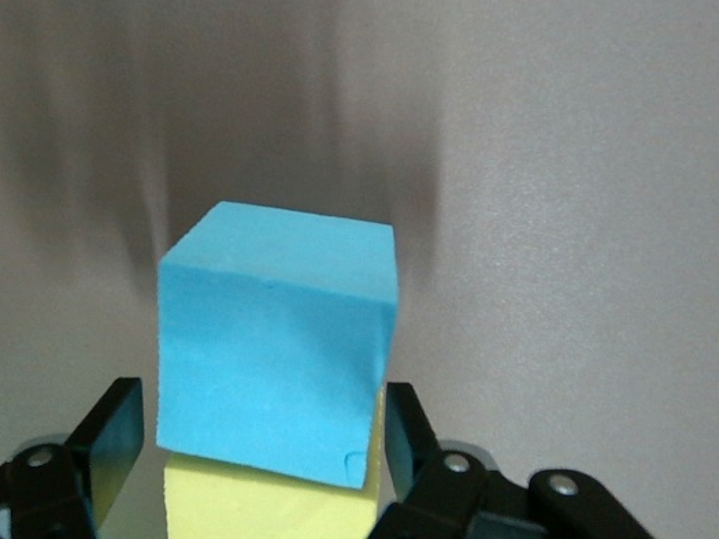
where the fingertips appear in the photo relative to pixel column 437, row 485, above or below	Above.
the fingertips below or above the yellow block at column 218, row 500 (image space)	Above.
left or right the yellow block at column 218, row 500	Left.
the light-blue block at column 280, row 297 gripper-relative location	1 centimeter right, 5 centimeters up, 3 centimeters back.
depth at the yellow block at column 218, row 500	15 centimeters.
